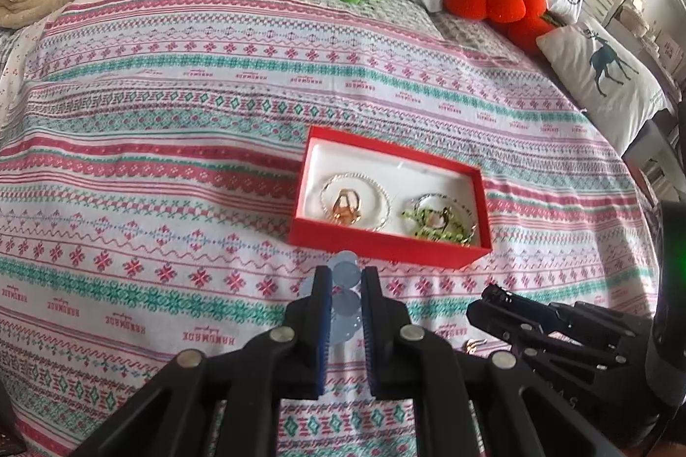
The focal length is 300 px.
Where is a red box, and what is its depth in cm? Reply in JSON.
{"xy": [326, 235], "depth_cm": 24.0}
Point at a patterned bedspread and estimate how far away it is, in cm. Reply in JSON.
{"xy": [130, 198], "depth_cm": 22.5}
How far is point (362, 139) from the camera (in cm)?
27.4
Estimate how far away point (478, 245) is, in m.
0.267
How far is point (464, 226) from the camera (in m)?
0.278
